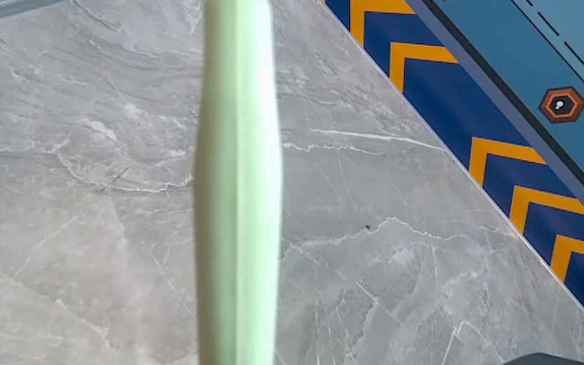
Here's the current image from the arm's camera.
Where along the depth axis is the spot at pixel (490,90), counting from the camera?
65.7 cm
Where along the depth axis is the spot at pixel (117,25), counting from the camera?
36.2 cm
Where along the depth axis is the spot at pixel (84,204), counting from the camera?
28.0 cm
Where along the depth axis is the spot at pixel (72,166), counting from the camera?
28.6 cm
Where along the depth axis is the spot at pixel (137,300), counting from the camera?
27.7 cm
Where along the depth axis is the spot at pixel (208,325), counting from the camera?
7.0 cm
